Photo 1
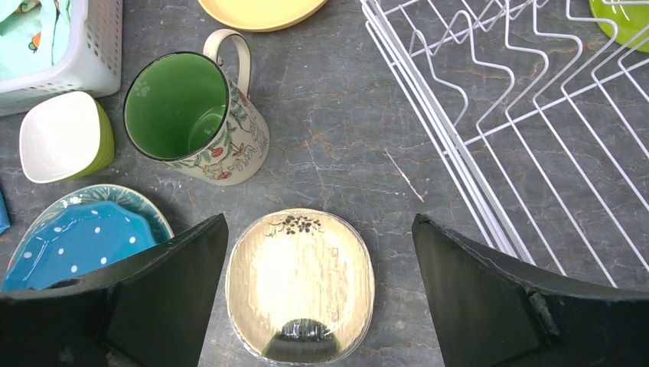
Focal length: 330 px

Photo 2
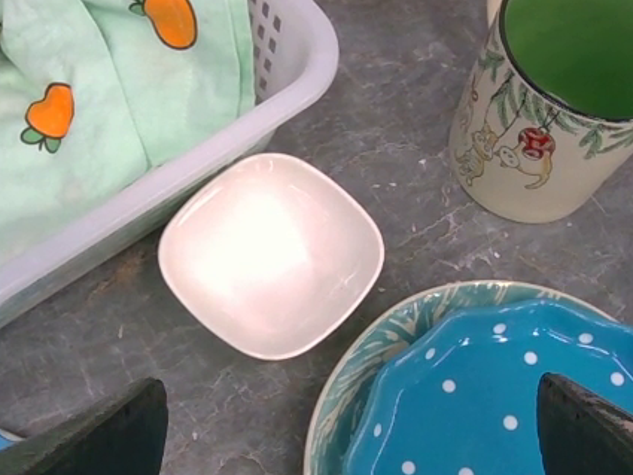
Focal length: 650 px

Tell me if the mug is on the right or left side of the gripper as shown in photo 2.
right

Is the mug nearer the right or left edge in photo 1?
left

